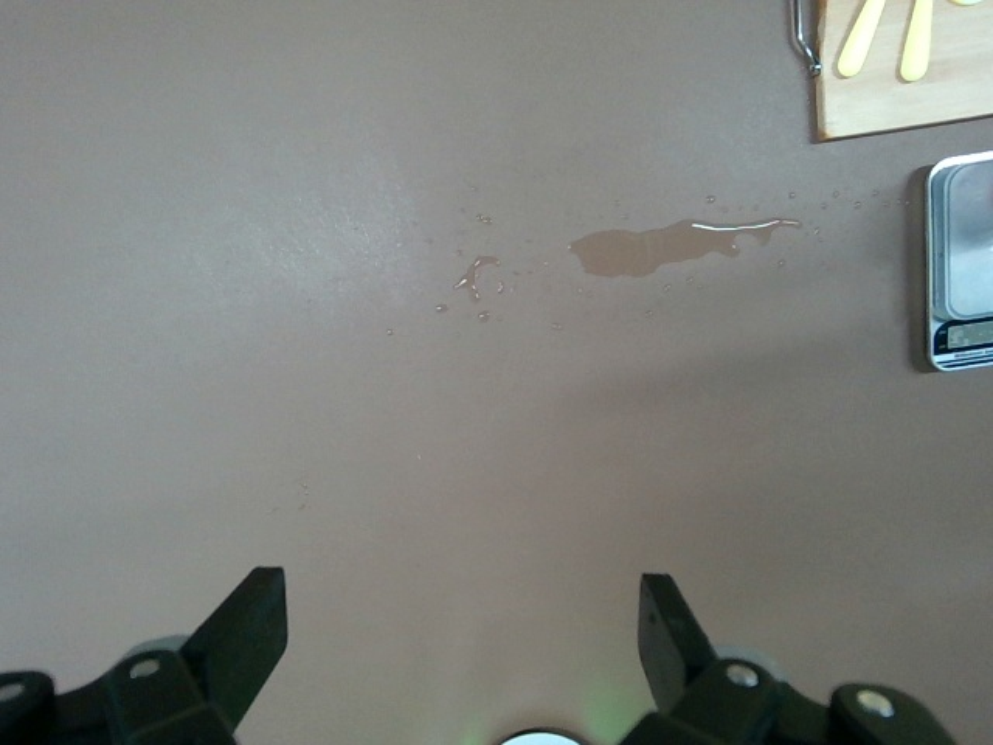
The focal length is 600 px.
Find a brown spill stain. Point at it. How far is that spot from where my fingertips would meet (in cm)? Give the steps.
Where the fingertips would meet: pixel (463, 606), depth ≈ 16.4 cm
Brown spill stain: pixel (608, 252), depth ≈ 59.1 cm
Forward = object depth - fingertip depth = 59.1 - 16.4 = 42.7 cm
Right of the fingertips ≈ 11.6 cm
Down from the fingertips ≈ -18.7 cm
Straight-line distance = √(forward² + right² + down²) = √(42.7² + 11.6² + (-18.7)²) = 48.0 cm
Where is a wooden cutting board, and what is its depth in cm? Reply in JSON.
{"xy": [871, 101], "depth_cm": 54.9}
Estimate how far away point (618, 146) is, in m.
0.57
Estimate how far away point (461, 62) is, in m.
0.56
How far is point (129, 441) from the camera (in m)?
0.63
